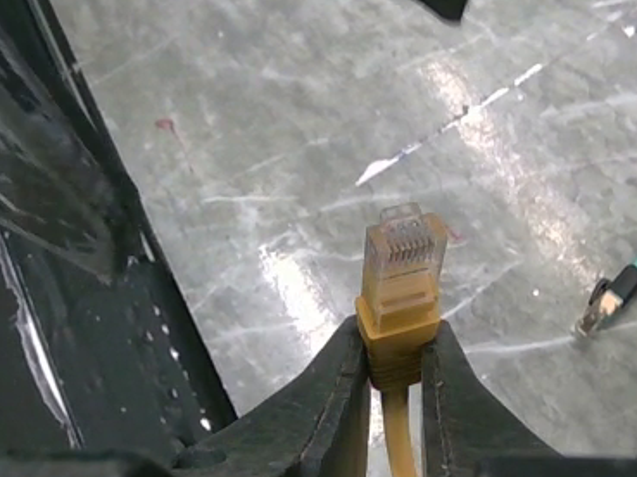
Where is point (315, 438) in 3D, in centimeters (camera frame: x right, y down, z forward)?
(0.0, 2.4, 8.4)

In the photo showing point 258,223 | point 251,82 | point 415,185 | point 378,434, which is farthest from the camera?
point 251,82

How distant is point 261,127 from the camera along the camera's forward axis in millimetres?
364

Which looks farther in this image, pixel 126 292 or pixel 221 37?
pixel 221 37

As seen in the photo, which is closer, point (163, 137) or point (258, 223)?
point (258, 223)

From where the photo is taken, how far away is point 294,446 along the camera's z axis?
8.0cm

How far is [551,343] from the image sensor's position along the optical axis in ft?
0.93

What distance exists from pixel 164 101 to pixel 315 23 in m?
0.09

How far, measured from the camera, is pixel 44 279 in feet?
1.24

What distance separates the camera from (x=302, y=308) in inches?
12.85

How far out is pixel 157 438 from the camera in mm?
331

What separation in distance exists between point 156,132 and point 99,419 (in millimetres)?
152

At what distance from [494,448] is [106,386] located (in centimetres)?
30.1

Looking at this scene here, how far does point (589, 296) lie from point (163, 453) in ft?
0.68

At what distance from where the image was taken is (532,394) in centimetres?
27.9

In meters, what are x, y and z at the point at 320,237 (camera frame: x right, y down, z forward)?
(0.002, 0.000, 0.334)

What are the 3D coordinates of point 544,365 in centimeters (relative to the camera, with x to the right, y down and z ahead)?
(9.7, 5.5, 28.0)

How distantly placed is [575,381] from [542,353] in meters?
0.02

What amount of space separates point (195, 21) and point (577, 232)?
0.24m

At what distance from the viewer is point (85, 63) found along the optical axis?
16.45 inches

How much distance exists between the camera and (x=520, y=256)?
0.977 feet

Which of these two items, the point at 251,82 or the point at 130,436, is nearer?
the point at 130,436

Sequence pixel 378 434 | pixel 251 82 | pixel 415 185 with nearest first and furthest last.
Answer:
1. pixel 378 434
2. pixel 415 185
3. pixel 251 82
